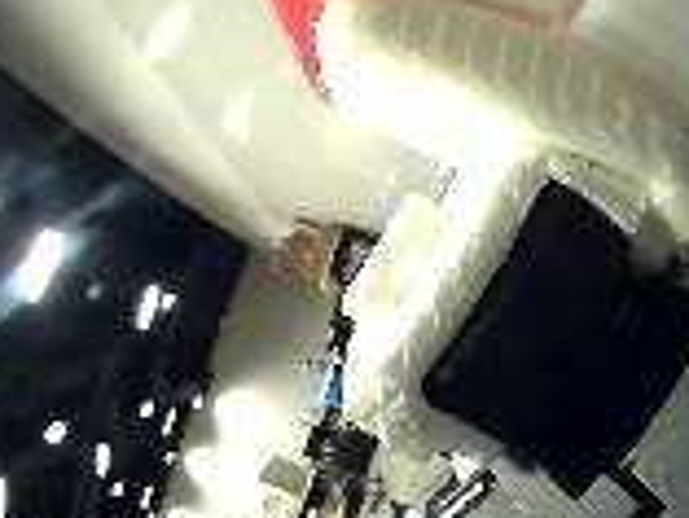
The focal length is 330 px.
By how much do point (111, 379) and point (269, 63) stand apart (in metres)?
4.57

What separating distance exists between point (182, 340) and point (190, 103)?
468.6 centimetres

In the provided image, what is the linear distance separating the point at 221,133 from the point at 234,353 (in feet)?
16.92

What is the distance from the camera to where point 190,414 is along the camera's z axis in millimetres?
5611

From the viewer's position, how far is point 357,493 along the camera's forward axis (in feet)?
13.85

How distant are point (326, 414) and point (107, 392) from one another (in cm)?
341.3

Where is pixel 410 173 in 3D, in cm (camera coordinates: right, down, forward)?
(28.8, -36.5, 140.1)

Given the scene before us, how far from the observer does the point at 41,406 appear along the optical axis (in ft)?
8.69

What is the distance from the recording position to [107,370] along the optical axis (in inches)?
143.12

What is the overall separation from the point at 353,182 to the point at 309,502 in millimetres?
4894

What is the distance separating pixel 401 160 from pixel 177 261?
13.867ft

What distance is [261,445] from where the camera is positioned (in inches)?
206.00

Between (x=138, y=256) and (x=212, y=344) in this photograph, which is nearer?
(x=138, y=256)

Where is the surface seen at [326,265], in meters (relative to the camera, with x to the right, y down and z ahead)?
(-0.134, 0.055, 2.590)

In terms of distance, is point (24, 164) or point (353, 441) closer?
point (24, 164)

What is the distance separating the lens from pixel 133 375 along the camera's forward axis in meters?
4.13

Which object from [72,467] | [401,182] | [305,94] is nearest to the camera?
[305,94]

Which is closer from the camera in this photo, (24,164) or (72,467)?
(24,164)

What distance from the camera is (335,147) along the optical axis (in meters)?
1.38

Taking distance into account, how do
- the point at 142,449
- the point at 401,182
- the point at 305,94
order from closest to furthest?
the point at 305,94 → the point at 401,182 → the point at 142,449

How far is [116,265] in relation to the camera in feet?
11.36

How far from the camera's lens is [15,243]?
2143 mm

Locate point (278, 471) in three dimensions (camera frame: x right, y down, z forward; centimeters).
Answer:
(-102.9, 356.4, 498.1)
